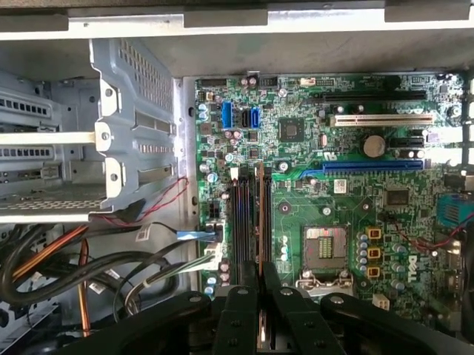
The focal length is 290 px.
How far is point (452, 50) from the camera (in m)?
0.214
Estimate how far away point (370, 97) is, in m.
0.254
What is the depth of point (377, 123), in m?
0.253
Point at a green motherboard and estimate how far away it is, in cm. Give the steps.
Pixel: (356, 149)
Opposite edges: (198, 198), (438, 198)
Apparent size = 438 − 198 = 240 px
True size ≈ 22.5 cm
Depth = focal length × true size / apparent size = 290 × 22.5 / 240 = 27.2 cm
